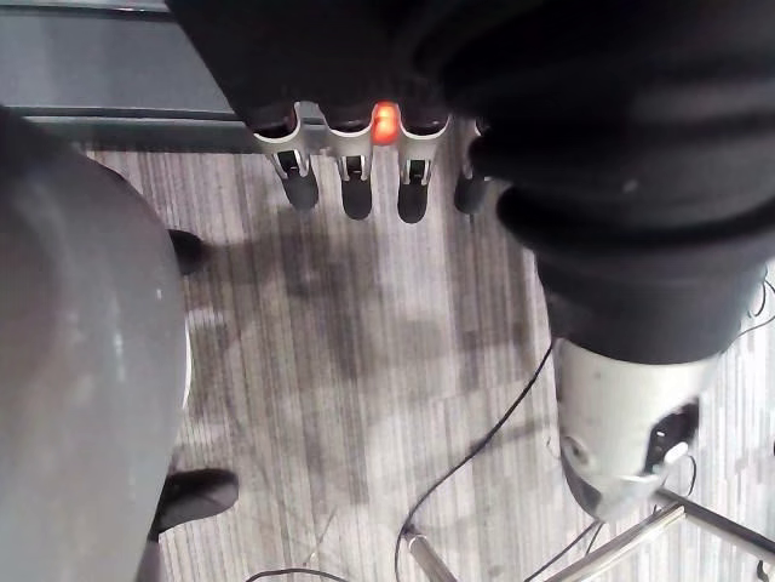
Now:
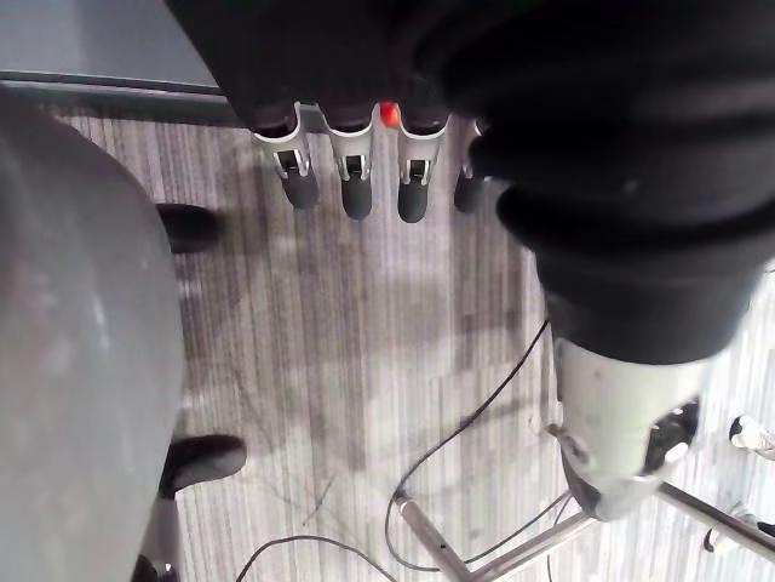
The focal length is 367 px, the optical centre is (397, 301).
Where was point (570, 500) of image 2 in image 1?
[601, 530]
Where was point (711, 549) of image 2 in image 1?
[765, 578]
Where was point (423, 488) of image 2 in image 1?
[434, 521]
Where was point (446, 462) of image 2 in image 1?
[457, 492]
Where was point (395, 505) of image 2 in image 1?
[403, 541]
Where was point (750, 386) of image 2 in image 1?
out of view
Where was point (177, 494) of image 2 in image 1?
[164, 534]
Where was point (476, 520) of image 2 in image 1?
[496, 556]
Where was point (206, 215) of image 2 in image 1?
[190, 240]
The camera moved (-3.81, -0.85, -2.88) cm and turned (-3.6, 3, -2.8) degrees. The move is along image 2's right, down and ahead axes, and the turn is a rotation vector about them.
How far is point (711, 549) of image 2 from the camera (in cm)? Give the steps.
Match in image 1: (765, 578)
Lens distortion: too large to triangulate
Depth by eye ≈ 125.5 cm
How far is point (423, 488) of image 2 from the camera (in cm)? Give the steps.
Match in image 1: (434, 521)
Lens distortion: small
Without the rotation = (434, 521) rotated by (3.6, -3, 2.8) degrees = (404, 491)
Disparity in x = 404 - 423 = -19 px
Pixels from centre = 404 - 397 = 7 px
Depth = (focal length × move right - pixels from centre × move ahead) / disparity = (367 × (-3.81) - 7 × (-2.88)) / (-19) = (-1398.27 - (-20.16)) / (-19) = -1378.11 / (-19) = 72.5 cm
